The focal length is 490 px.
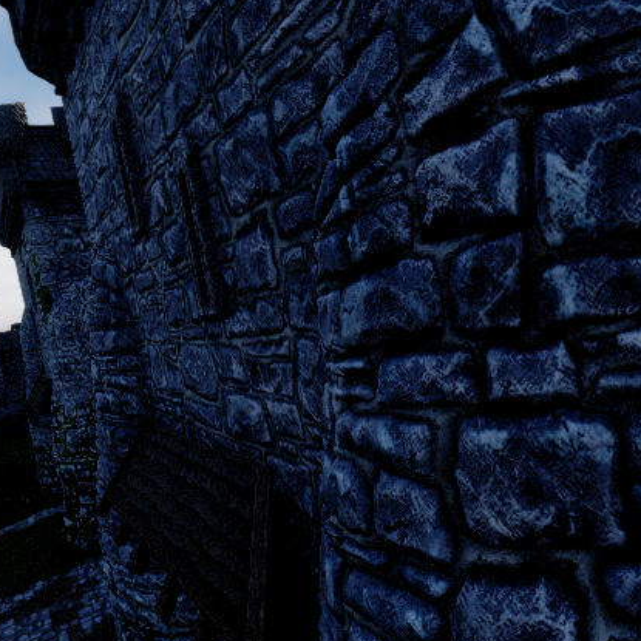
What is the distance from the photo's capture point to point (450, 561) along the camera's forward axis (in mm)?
2665

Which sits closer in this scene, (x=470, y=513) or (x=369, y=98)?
(x=470, y=513)

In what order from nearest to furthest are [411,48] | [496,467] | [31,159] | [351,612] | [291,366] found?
[496,467], [411,48], [351,612], [291,366], [31,159]

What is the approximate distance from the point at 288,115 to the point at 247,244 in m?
1.33

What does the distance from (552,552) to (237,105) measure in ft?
13.8

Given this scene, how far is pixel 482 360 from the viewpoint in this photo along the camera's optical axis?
2552mm

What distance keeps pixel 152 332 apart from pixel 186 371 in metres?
1.41

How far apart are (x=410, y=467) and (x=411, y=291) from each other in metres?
0.99

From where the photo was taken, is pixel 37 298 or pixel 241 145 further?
pixel 37 298

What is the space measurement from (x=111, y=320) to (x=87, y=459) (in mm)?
11648

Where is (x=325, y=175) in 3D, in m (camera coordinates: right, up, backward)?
(0.01, 0.99, -3.45)

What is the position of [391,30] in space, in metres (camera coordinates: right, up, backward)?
(0.40, 1.69, -3.02)

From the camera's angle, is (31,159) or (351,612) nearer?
(351,612)

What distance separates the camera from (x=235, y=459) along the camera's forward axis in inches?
220

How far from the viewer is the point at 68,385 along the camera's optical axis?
18395 millimetres

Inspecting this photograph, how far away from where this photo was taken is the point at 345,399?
3.41 m

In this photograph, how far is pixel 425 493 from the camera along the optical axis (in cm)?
275

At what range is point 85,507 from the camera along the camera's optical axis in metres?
18.1

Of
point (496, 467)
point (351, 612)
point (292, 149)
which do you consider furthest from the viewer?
point (292, 149)

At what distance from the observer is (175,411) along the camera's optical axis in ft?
25.3

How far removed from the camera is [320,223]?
3600 millimetres

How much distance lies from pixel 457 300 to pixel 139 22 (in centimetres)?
582

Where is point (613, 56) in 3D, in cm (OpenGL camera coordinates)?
(126, 114, -234)
